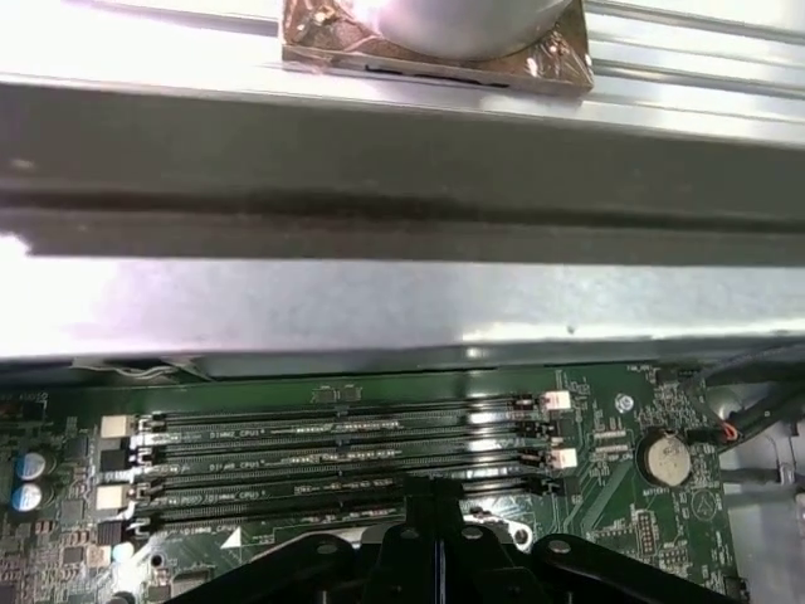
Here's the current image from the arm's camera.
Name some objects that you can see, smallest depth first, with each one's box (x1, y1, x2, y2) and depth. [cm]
white round object: [11, 483, 44, 512]; 15.0 cm
white round object: [15, 452, 48, 481]; 15.1 cm
white round object: [112, 542, 135, 562]; 15.3 cm
green circuit board: [0, 365, 737, 604]; 15.4 cm
black memory slot: [138, 462, 533, 510]; 16.7 cm
black memory slot: [140, 433, 522, 479]; 16.9 cm
black memory slot: [133, 478, 530, 530]; 17.5 cm
black memory slot: [135, 500, 405, 534]; 17.5 cm
black memory slot: [153, 395, 517, 430]; 18.3 cm
white round object: [645, 434, 692, 487]; 20.2 cm
white round object: [615, 394, 635, 414]; 20.9 cm
black cable: [719, 384, 805, 453]; 23.3 cm
black cable: [721, 468, 780, 484]; 23.4 cm

